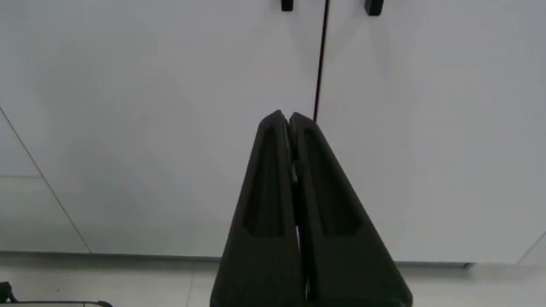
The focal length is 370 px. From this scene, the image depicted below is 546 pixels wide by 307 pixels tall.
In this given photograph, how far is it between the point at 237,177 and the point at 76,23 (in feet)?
0.84

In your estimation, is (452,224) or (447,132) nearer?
(447,132)

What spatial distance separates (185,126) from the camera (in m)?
0.43

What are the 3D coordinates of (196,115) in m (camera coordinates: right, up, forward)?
(-0.086, 0.042, 0.416)

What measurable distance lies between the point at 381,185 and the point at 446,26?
22.4 cm

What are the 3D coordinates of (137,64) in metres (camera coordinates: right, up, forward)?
(-0.139, 0.090, 0.372)

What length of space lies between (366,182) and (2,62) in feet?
1.45

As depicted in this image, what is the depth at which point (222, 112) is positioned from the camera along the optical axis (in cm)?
41.1

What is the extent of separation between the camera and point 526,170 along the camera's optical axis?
0.47 metres

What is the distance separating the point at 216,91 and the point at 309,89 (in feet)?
0.33

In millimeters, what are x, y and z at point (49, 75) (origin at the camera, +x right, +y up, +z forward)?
(-241, 84, 387)

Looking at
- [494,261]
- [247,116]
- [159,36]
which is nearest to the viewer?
[159,36]

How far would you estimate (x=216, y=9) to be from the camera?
0.33 meters

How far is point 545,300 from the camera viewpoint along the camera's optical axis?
0.68 meters

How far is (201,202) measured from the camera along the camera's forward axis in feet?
1.73

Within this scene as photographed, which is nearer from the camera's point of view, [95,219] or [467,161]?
[467,161]

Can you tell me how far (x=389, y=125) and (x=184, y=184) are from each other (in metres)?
0.28

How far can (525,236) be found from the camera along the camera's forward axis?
578mm

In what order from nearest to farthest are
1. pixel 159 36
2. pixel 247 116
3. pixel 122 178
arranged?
pixel 159 36, pixel 247 116, pixel 122 178

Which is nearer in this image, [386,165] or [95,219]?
[386,165]

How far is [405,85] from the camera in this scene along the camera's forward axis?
379mm

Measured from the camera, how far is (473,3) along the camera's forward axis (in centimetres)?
31.8

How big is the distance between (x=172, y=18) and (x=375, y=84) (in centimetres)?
21.0
